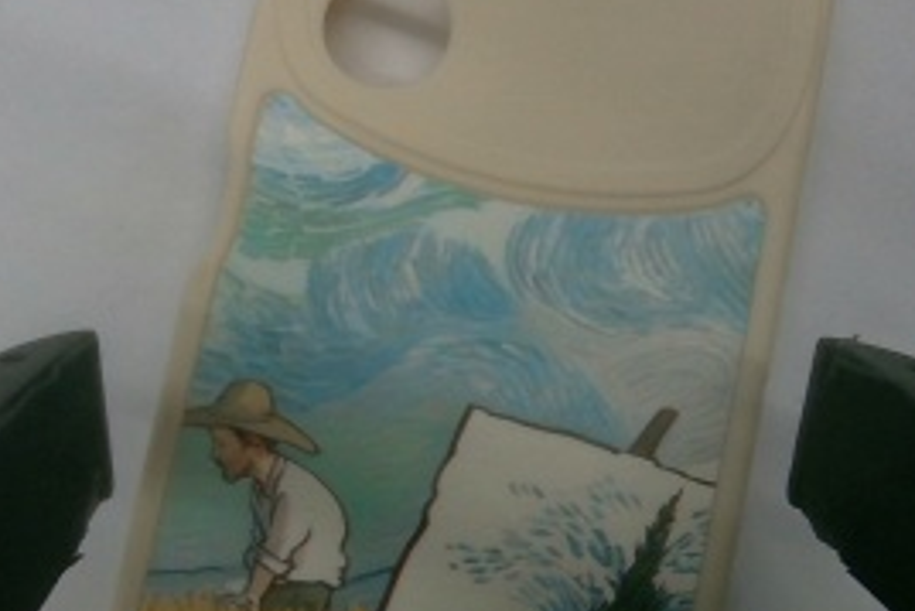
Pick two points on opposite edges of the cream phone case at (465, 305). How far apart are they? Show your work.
Actual size ≈ 7.9 cm
Opposite edges: (214, 260), (765, 360)
Apparent size = sqrt((765 - 214)^2 + (360 - 260)^2) = 560 px
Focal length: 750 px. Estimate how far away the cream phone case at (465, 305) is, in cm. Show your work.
Depth = focal length * actual size / apparent size = 750 * 7.9 / 560 = 10.6 cm
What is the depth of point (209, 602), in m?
0.099
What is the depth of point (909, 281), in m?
0.114
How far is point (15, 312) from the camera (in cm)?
11.9
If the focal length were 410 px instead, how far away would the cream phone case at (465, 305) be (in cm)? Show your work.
Depth = focal length * actual size / apparent size = 410 * 7.9 / 560 = 5.8 cm
